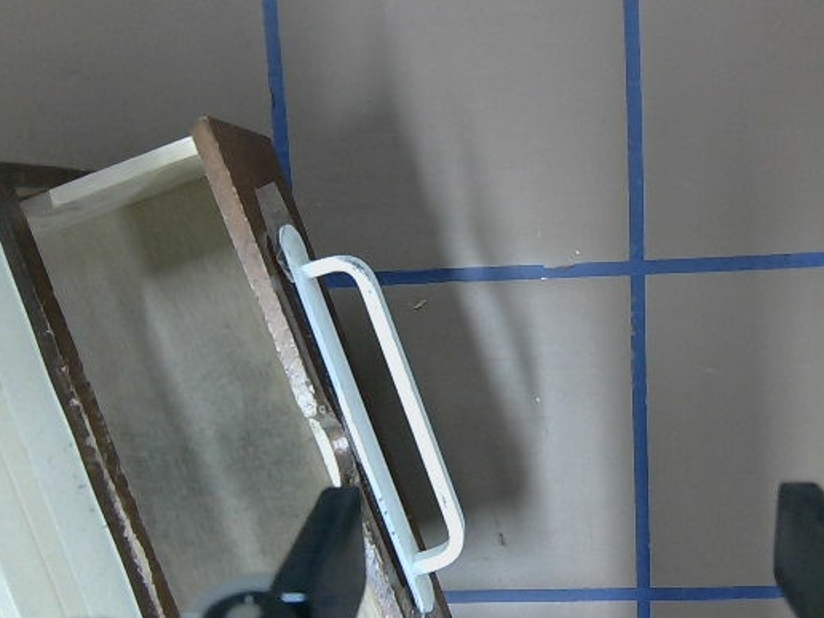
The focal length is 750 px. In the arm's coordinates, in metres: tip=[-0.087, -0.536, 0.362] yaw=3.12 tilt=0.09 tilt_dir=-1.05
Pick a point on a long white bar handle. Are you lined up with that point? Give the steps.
Long white bar handle: at (419, 562)
Where the gripper would land: (570, 315)
Error right in the picture ≈ -0.078 m
Error up in the picture ≈ -0.111 m
Picture right, in the arm's axes = (cos(yaw), sin(yaw)) = (cos(3.12), sin(3.12)) = (-1.000, 0.022)
Picture up, in the arm's axes = (-sin(yaw), cos(yaw)) = (-0.022, -1.000)
Move = error right · picture right + error up · picture up = -0.078 · (-1.000, 0.022) + (-0.111) · (-0.022, -1.000) = (0.080, 0.109) m
Goal = tip + move = (-0.087, -0.536) + (0.080, 0.109) = (-0.007, -0.427) m
Length of the move = √(0.080² + 0.109²) = 0.135 m
Lined up (within 0.02 m)? 0.135 ≥ 0.02, so no
